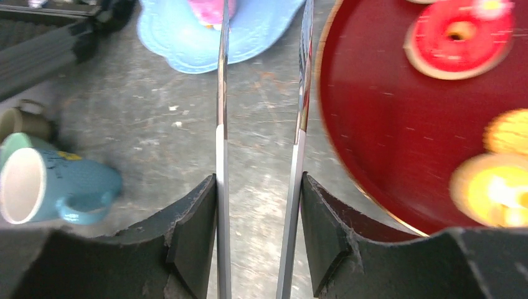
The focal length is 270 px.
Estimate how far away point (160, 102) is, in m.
0.367
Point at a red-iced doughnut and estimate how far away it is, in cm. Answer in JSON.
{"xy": [461, 32], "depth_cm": 21.1}
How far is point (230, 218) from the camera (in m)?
0.301
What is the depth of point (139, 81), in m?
0.389
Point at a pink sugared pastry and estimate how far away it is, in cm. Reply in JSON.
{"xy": [210, 18], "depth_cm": 31.8}
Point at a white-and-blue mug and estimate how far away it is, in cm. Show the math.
Pixel: (59, 185)
Endpoints: (60, 217), (61, 151)
Span in pixels = √((61 - 60)² + (217 - 151)²) = 66 px
Actual span ≈ 7.6 cm
Depth = focal length × actual span / span in pixels = 270 × 7.6 / 66 = 31.1 cm
